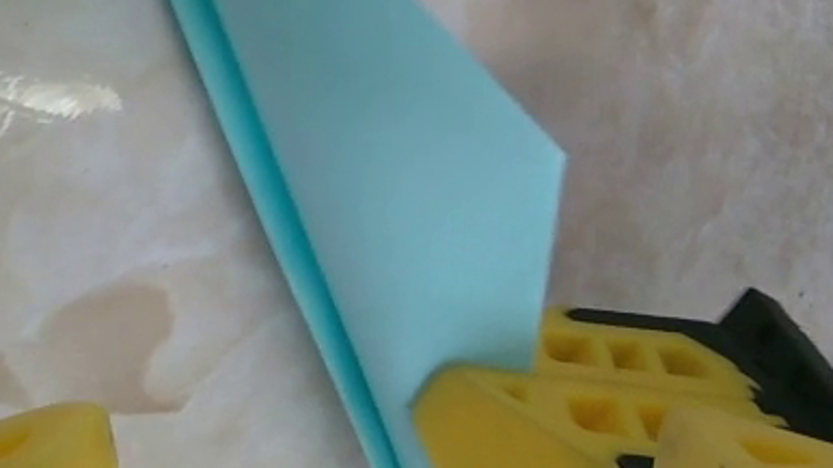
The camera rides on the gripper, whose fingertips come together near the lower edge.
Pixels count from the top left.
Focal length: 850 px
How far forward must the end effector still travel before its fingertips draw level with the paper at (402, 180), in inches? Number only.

2.0

